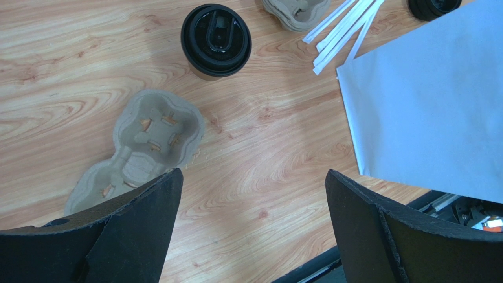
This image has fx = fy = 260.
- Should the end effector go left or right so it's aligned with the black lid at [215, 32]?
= left
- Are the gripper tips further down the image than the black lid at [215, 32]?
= yes
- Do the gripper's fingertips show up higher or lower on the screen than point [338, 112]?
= lower
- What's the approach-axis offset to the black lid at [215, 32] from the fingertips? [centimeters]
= 22
